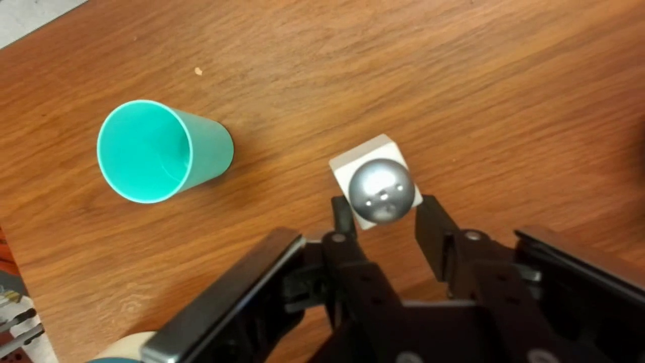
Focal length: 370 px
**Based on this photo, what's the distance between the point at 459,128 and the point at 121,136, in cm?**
18.3 centimeters.

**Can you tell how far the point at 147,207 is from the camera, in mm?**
249 millimeters.

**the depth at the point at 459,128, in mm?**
213 millimeters.

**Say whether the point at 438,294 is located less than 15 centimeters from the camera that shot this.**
No.

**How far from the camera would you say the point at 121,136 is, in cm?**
18.8 centimeters.

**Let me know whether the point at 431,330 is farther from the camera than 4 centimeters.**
Yes.

